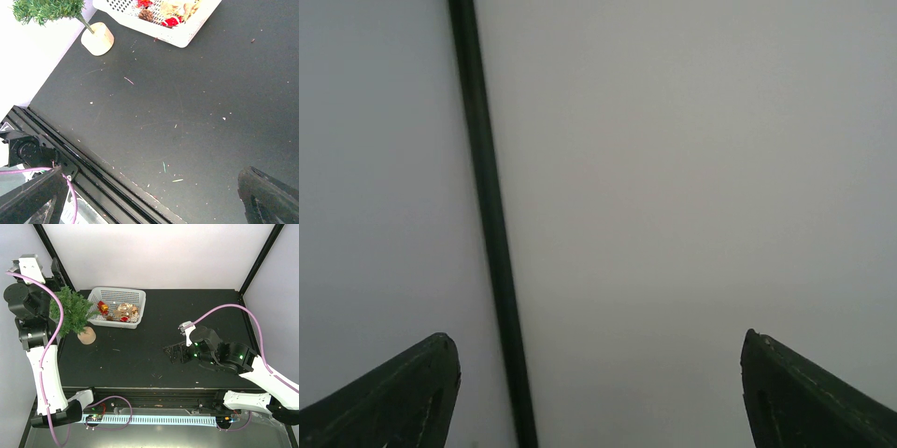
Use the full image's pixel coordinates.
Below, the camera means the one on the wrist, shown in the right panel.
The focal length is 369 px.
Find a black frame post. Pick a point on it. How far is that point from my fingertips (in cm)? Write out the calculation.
Where the fingertips would meet: at (601, 353), depth ≈ 9.6 cm
Black frame post: at (491, 224), depth ≈ 56.7 cm
Ahead = object depth − fingertip depth = 56.7 − 9.6 = 47.1 cm
Right of the fingertips ≈ -16.6 cm
Down from the fingertips ≈ -3.6 cm
Straight-line distance = √(ahead² + right² + down²) = √(47.1² + (-16.6)² + (-3.6)²) = 50.1 cm
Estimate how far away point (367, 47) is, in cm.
35.7
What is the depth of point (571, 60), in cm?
51.0
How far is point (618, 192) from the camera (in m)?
0.543
